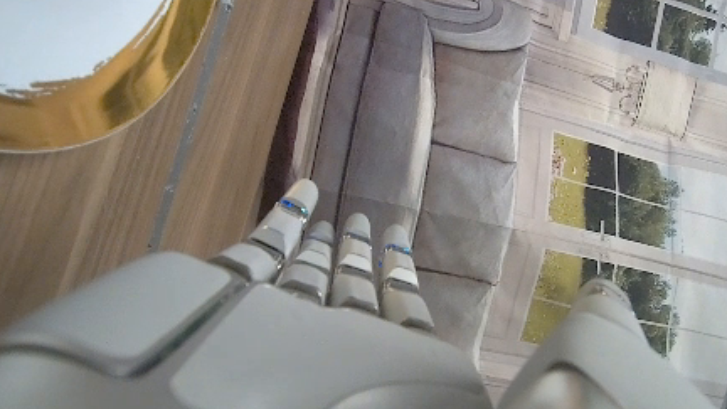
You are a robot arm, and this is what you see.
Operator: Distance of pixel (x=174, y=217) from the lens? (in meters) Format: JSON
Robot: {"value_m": 0.366}
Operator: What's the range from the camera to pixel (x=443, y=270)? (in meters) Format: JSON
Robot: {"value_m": 0.576}
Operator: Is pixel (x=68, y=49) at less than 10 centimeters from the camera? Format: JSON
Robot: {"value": false}
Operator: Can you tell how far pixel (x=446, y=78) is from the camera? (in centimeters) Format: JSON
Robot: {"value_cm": 60.5}
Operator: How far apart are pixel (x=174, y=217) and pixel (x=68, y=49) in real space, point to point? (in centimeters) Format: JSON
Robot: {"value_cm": 17.9}
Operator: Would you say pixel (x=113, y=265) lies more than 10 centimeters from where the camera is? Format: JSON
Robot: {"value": true}
